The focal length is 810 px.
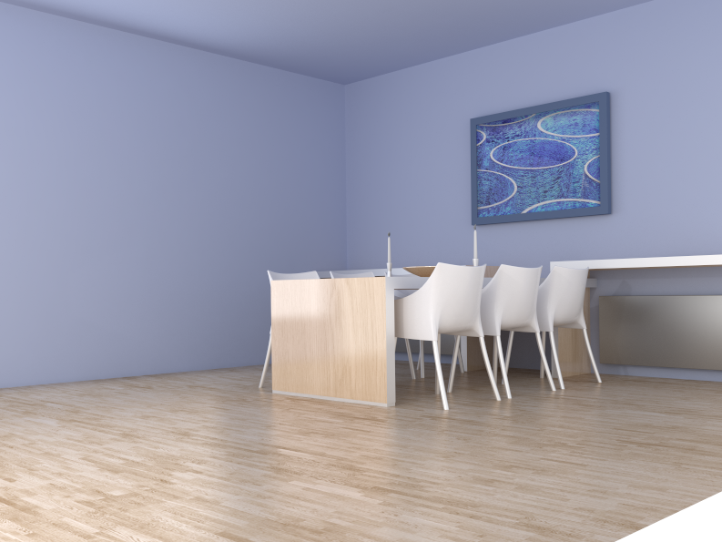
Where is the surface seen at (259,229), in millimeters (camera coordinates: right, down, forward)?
(-914, -374, 7249)

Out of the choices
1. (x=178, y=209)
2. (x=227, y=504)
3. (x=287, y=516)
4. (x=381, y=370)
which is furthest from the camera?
(x=178, y=209)

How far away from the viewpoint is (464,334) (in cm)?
477

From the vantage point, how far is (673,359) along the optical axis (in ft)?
18.4

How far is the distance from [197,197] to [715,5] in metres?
4.16

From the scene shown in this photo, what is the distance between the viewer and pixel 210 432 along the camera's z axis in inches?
145

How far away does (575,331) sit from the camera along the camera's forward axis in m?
5.99

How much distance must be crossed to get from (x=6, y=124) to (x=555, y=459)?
14.9ft

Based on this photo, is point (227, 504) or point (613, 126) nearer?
point (227, 504)

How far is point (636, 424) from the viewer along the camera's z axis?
12.3ft

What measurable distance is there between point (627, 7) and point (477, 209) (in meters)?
1.91

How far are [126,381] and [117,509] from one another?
3745 millimetres

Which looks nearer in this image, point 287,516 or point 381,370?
point 287,516

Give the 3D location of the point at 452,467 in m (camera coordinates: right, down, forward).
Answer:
(0.33, 0.70, 2.87)

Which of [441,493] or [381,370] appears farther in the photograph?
[381,370]

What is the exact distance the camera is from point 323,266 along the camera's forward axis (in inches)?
307

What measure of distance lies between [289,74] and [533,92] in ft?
7.64

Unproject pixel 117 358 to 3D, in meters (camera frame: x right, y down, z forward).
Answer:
(-1.88, 0.68, 6.23)

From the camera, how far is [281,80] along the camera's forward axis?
7493 mm

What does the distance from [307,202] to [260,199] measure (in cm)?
56

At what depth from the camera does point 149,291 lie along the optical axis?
6449 millimetres

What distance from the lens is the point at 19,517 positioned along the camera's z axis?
90.0 inches

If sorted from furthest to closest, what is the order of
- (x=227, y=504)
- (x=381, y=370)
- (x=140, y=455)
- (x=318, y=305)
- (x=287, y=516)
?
(x=318, y=305) > (x=381, y=370) > (x=140, y=455) > (x=227, y=504) > (x=287, y=516)
